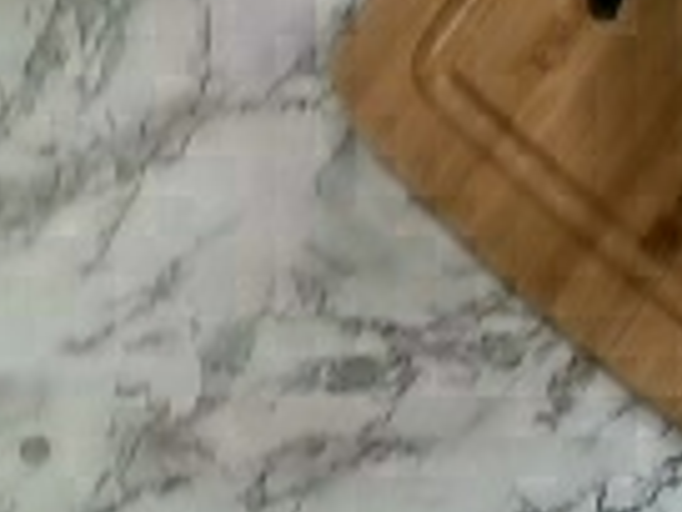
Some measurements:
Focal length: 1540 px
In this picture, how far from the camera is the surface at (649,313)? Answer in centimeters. Depth: 29.9 centimeters.
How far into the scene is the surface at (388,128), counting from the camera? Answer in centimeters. I'd say 32.0 centimeters.
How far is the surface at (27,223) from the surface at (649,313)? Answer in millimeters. About 142 millimeters, straight-line.
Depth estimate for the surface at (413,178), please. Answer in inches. It's roughly 12.4 inches from the lens.
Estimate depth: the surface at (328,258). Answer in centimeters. Close to 33.7 centimeters.
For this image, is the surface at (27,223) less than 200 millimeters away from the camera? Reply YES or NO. NO
